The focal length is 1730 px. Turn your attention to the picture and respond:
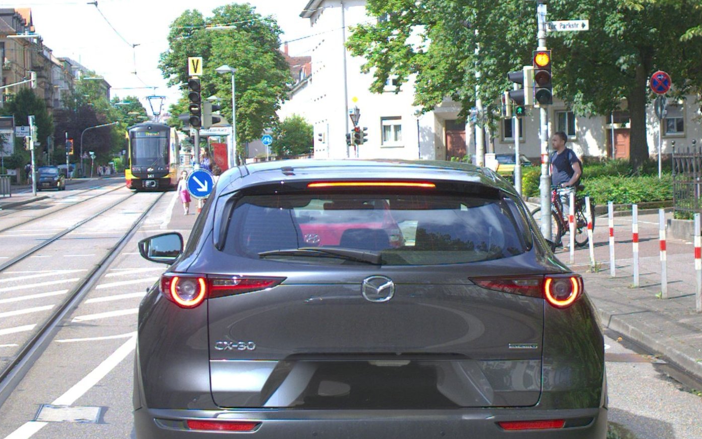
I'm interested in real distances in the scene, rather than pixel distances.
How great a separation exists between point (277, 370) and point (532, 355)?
0.89 meters

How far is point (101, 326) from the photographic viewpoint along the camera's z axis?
52.1ft

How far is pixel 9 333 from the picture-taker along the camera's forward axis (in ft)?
50.1

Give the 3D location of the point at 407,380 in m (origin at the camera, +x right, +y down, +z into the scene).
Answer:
(0.20, 0.57, 6.15)

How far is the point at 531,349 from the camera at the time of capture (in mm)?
6098

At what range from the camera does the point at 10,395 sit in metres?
11.5

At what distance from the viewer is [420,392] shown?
20.2ft

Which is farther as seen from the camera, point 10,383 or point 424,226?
point 10,383

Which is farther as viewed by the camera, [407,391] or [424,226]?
[424,226]

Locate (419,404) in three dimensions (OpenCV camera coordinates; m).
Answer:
(0.24, 0.64, 6.08)

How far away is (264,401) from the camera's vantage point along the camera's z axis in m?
6.01

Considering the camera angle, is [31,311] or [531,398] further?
[31,311]

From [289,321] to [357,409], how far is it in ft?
1.41

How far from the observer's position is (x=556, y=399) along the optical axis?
6101mm

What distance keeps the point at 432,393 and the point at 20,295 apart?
14035mm

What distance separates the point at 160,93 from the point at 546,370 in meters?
33.1

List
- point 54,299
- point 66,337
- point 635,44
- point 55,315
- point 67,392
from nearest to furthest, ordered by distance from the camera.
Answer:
1. point 67,392
2. point 66,337
3. point 55,315
4. point 54,299
5. point 635,44

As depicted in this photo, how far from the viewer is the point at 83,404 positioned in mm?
10875

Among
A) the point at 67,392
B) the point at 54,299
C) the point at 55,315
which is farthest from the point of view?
the point at 54,299

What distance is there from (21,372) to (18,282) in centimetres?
905

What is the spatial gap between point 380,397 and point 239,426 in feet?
1.72

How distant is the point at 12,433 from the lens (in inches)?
380

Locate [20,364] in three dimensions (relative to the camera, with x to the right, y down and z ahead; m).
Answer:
(-2.48, 1.08, 12.99)
